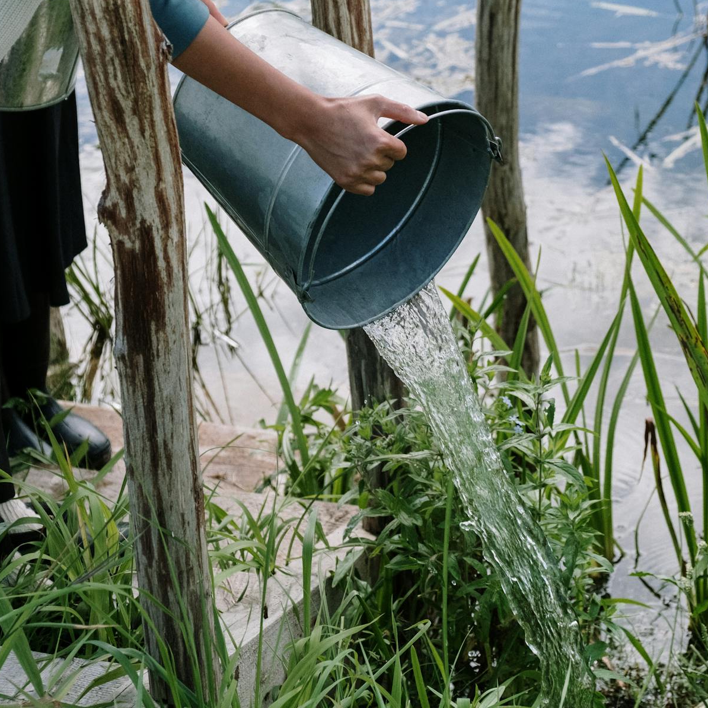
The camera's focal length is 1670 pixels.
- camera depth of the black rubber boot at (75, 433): 2303 millimetres.
